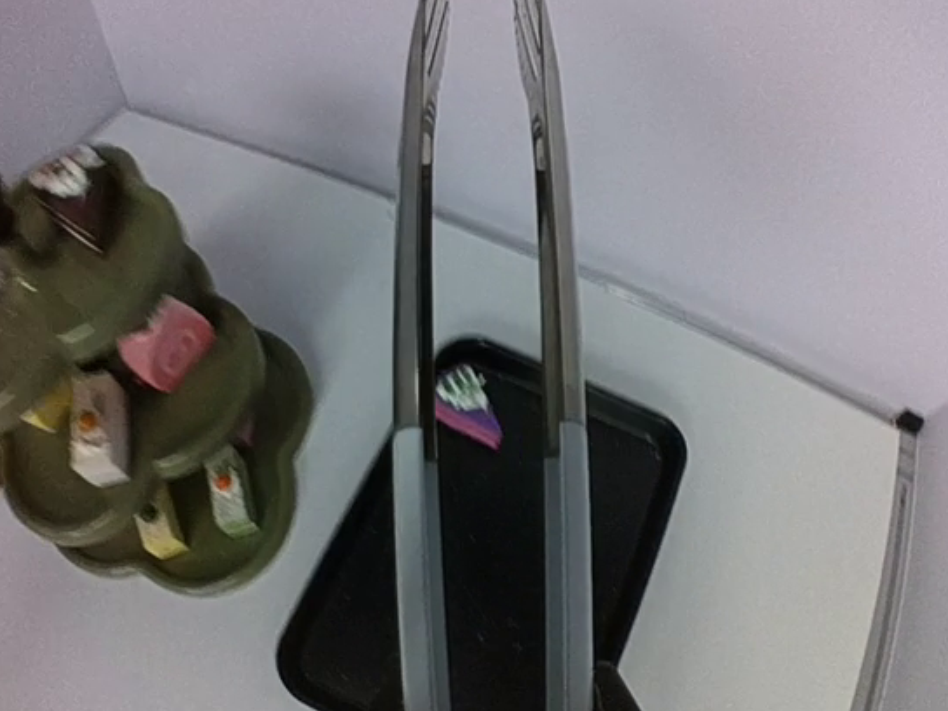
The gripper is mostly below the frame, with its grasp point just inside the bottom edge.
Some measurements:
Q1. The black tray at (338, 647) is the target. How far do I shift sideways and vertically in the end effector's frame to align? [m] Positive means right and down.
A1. -0.13, 0.28

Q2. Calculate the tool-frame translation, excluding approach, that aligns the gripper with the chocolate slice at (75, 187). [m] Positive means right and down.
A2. -0.23, -0.07

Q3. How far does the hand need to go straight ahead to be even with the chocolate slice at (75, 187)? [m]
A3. 0.22

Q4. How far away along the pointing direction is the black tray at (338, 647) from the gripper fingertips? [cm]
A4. 23

